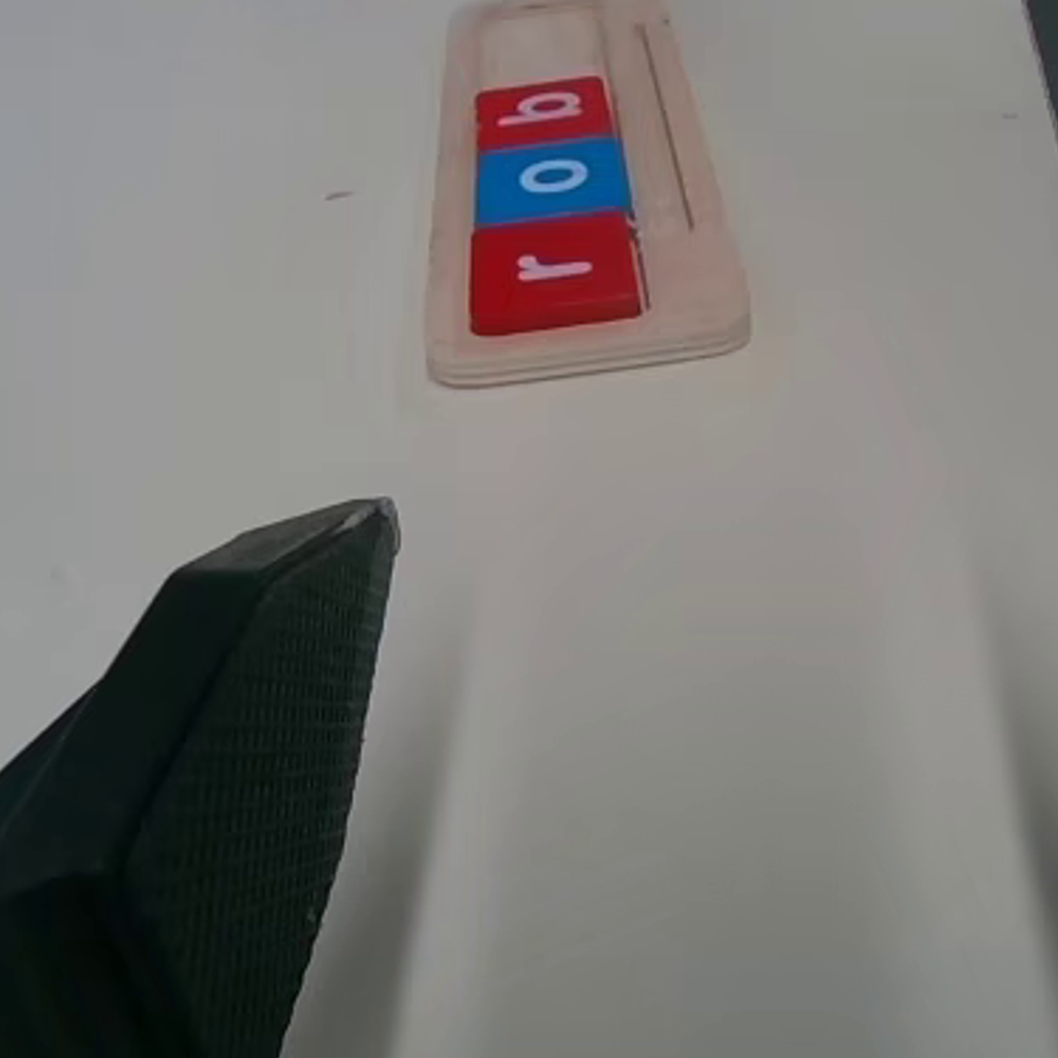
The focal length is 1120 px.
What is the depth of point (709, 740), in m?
0.15
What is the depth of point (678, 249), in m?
0.23
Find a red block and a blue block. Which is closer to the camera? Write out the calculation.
Red block: pixel (548, 272), depth ≈ 21.8 cm
Blue block: pixel (579, 173), depth ≈ 24.3 cm
Comparison: 21.8 < 24.3
Answer: red block
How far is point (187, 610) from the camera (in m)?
0.07
